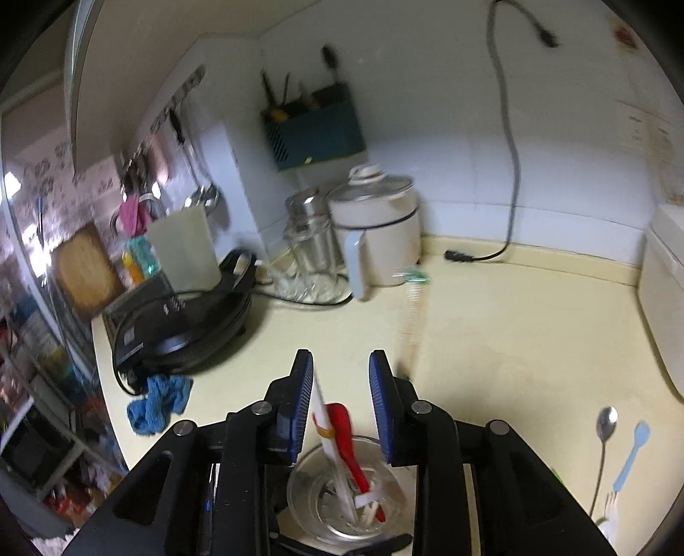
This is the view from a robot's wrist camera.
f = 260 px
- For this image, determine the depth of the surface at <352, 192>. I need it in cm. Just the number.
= 43.2
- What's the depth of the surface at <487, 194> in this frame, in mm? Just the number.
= 430
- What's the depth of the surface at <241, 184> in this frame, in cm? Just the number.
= 53.1
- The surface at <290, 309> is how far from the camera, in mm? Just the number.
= 520
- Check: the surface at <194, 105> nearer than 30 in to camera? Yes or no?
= Yes.
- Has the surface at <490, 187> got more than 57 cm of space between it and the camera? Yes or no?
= No.
